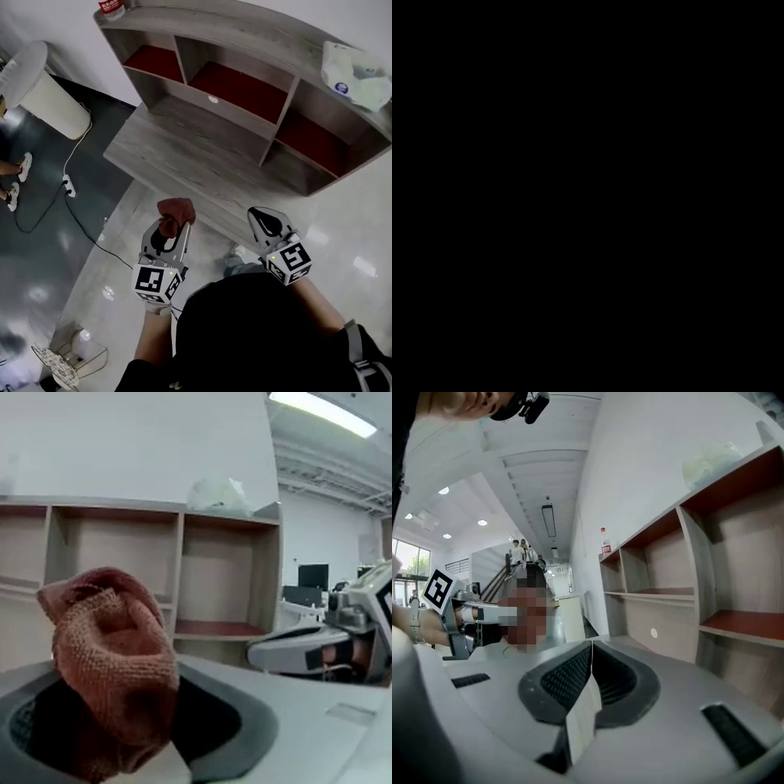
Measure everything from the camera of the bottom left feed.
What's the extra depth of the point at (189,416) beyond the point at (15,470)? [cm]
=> 14.8
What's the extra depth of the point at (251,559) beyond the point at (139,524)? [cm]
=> 9.6
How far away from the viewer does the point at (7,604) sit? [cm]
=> 45.3
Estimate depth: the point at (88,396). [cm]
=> 43.6
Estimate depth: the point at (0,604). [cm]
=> 44.6
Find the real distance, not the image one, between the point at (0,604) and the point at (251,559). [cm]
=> 79.3
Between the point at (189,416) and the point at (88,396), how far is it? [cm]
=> 35.0
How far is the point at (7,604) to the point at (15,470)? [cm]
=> 44.8
